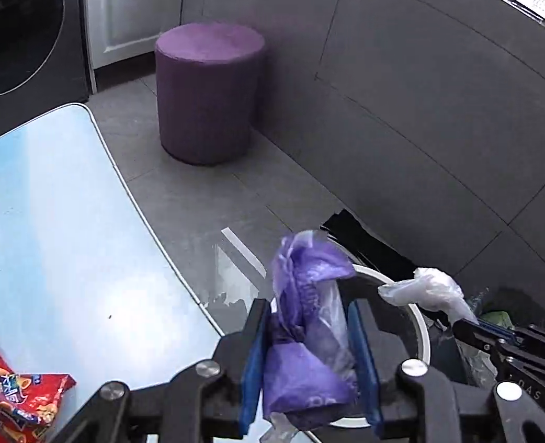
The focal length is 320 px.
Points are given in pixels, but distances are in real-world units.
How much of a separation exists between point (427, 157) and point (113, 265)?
66.1 centimetres

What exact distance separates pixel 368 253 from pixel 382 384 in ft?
2.591

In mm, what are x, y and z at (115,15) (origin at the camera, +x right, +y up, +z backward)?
(-623, 771, -929)

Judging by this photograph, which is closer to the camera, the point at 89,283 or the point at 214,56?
the point at 89,283

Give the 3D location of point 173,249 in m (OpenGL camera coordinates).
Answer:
(-0.247, -0.068, -0.770)

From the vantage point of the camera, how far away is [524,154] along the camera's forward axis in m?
0.467

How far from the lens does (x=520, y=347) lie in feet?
0.622

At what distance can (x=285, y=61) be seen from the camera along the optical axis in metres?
0.838

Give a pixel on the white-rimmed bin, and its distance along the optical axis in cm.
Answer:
(411, 327), 45.0 cm

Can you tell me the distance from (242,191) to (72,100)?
82.0 centimetres

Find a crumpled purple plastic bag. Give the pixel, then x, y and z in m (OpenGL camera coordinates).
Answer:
(307, 342), at (0.011, -0.039, -0.098)

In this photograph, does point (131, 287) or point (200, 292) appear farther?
point (200, 292)

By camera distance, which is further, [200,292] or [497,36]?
[200,292]

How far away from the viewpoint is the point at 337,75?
2.406 feet

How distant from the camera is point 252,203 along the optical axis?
2.930ft

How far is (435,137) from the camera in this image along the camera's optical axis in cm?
61.4

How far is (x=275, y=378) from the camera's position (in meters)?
0.089

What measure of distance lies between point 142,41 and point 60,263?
1.241 meters

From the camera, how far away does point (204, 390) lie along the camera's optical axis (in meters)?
0.071

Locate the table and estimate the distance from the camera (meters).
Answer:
(53, 248), 0.217 meters
